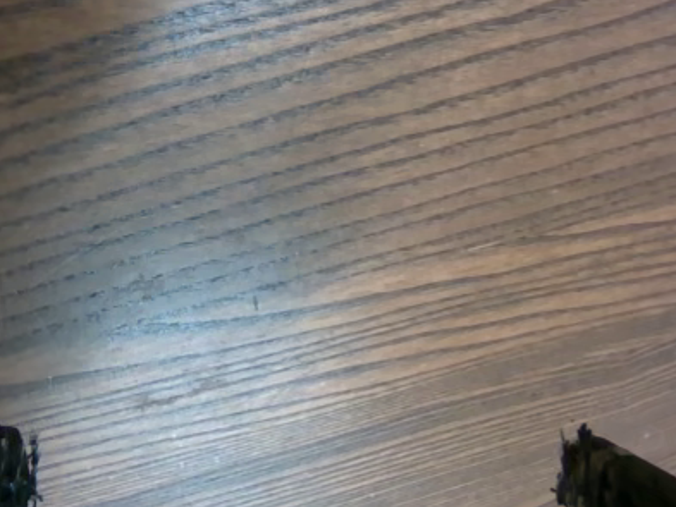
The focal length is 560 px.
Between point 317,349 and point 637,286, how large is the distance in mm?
140

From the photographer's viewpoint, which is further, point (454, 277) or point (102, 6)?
point (454, 277)

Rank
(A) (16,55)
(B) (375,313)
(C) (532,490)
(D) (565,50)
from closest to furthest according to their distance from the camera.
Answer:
(A) (16,55), (D) (565,50), (B) (375,313), (C) (532,490)

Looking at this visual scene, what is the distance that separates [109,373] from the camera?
0.172 metres

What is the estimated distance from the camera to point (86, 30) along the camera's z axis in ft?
0.412

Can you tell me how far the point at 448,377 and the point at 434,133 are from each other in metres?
0.103

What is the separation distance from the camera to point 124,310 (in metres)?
0.163

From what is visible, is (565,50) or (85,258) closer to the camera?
(85,258)

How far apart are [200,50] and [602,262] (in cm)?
17.1

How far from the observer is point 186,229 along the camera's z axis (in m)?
0.158

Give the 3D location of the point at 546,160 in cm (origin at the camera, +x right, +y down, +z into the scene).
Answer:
(6.9, -3.1, 19.0)

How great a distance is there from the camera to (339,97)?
15.5 cm

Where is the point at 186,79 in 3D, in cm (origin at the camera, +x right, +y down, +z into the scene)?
(-3.8, -4.4, 13.8)

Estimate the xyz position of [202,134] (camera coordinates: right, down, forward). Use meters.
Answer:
(-0.036, -0.031, 0.146)

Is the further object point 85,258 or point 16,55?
point 85,258

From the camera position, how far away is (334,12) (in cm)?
14.3

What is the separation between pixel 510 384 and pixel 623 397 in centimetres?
7.5

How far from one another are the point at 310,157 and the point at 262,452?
0.386 feet

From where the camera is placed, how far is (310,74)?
5.86 inches

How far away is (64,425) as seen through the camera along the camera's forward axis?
0.175m

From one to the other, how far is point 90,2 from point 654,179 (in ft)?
0.642

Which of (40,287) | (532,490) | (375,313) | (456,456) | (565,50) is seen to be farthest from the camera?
(532,490)

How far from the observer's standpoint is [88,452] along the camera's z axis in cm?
18.4
